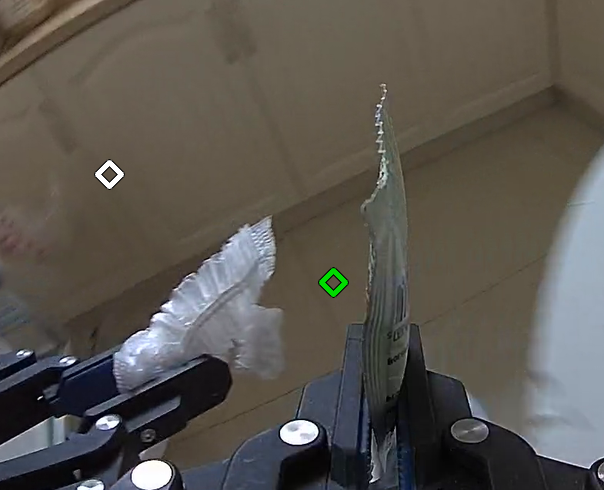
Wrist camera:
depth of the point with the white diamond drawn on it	106.8 cm
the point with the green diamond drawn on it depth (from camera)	118.4 cm
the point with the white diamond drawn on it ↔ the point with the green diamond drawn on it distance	61.3 cm
